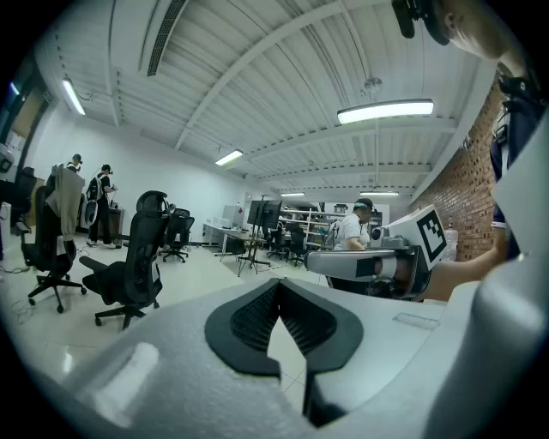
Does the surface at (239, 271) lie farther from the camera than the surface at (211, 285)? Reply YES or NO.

YES

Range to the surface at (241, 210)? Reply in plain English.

Depth: 424 centimetres.

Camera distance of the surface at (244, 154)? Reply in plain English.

340 centimetres or so.

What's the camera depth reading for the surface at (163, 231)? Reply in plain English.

Roughly 88 centimetres.

